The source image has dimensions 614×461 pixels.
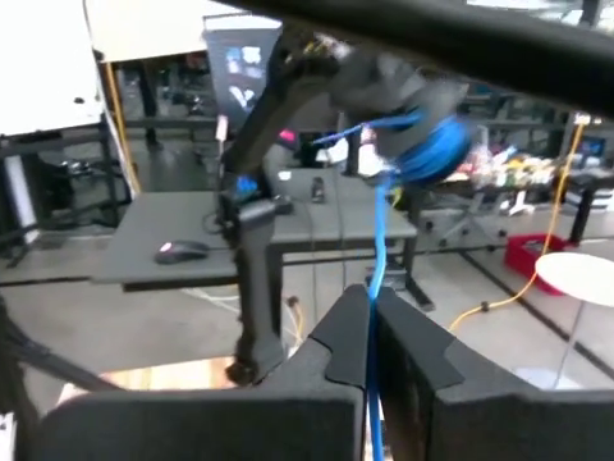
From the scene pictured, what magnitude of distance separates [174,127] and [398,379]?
11.820 ft

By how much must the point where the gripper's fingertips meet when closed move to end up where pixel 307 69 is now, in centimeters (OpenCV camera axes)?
(-1.6, -19.0, 33.3)

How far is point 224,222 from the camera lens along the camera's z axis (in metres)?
0.622

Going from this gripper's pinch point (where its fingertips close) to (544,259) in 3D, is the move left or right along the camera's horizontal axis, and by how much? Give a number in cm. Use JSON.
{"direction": "right", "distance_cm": 100.6}

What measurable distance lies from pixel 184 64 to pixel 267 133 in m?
3.215

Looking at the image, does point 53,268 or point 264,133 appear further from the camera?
point 53,268

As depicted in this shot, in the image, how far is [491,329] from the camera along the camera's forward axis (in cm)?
233.2

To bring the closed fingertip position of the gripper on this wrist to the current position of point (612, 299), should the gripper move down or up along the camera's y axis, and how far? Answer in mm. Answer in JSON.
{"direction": "down", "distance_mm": 227}

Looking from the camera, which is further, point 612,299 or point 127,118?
point 127,118

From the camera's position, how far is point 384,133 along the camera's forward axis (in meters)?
0.377

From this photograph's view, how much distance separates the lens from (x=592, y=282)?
1.524m

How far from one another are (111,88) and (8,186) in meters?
0.949

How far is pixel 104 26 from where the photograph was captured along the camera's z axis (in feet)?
9.573

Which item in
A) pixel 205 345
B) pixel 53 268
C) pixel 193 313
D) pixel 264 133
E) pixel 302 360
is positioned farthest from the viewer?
pixel 53 268

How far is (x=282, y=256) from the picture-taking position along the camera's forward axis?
1.031 meters

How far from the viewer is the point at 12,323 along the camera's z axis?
61.1 cm

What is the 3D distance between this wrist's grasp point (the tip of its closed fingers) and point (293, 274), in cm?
281.9

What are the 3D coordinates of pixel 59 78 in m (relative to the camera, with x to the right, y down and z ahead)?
(-1.560, -0.958, 2.683)

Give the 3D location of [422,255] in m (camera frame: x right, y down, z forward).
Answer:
(0.923, 0.198, 3.228)

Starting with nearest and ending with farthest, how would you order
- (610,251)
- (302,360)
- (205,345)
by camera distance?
(302,360) < (205,345) < (610,251)

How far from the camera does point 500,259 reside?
3.185 meters

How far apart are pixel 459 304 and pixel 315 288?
93.8cm

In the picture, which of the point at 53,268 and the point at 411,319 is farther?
the point at 53,268

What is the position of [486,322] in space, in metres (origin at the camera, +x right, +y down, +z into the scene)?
(1.077, 0.547, 2.399)

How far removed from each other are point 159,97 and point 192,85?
29.2 cm

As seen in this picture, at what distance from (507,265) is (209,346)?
2262 mm

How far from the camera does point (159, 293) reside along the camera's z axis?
2.593 metres
